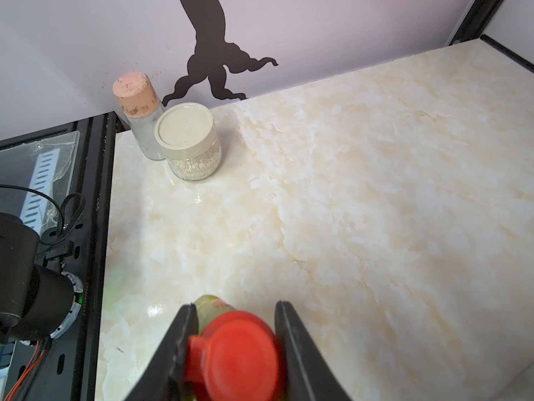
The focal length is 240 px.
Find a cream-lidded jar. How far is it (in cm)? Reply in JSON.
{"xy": [185, 131], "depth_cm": 30.7}
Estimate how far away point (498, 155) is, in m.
0.318
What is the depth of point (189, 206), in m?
0.331
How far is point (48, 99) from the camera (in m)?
0.418
